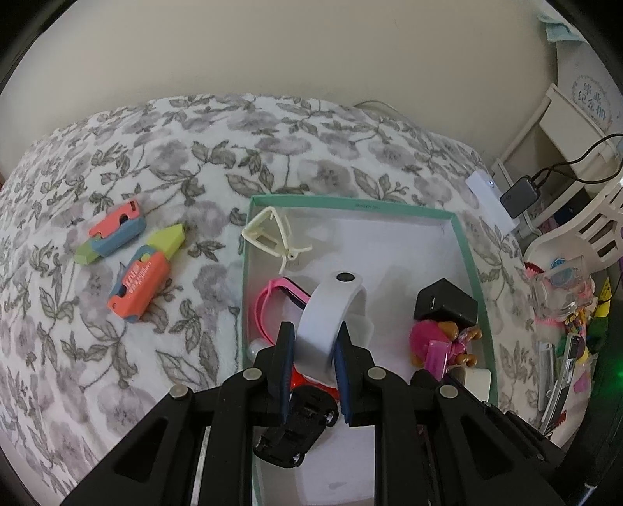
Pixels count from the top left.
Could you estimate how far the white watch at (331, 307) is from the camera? 11.0 cm
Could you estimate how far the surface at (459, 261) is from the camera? 24.0 cm
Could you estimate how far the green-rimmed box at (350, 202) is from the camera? 22.7 cm
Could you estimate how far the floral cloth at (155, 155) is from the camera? 25.1 cm
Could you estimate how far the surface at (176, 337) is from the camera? 17.6 cm
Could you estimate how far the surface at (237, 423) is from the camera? 5.3 cm
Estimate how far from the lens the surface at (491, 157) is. 42.5 cm
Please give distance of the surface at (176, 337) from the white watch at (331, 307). 14.7 cm
